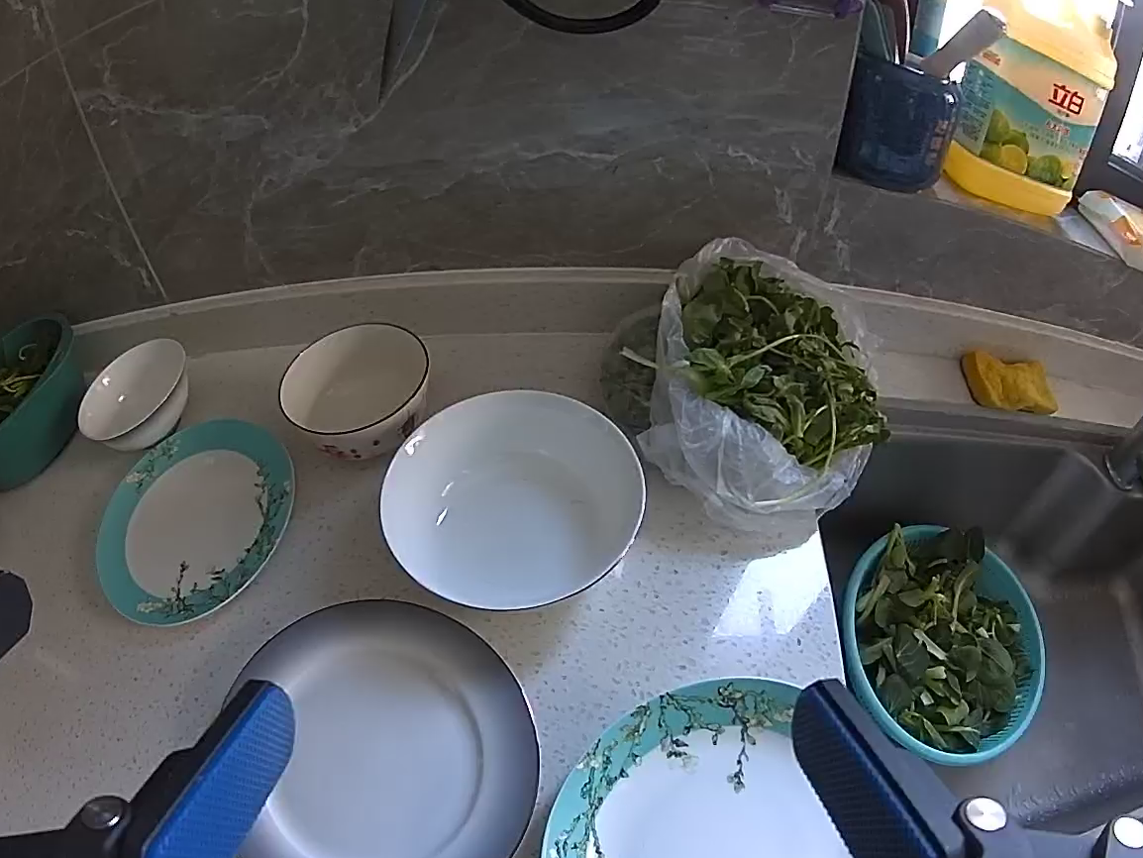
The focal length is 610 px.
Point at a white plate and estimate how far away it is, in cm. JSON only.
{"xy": [403, 796], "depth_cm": 31.2}
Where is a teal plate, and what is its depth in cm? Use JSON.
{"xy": [200, 509], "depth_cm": 42.8}
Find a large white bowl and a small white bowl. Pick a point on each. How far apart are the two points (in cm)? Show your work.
Large white bowl: pixel (514, 496), depth ≈ 41.8 cm
Small white bowl: pixel (134, 402), depth ≈ 46.7 cm
Difference in the image plane ≈ 36.7 cm
Depth difference = 46.7 - 41.8 = 4.9 cm
Total distance = √(difference in the image plane² + depth difference²) = √(36.7² + 4.9²) = 37.0 cm
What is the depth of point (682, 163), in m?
0.39
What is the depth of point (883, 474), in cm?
54.2
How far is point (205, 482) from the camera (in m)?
0.44
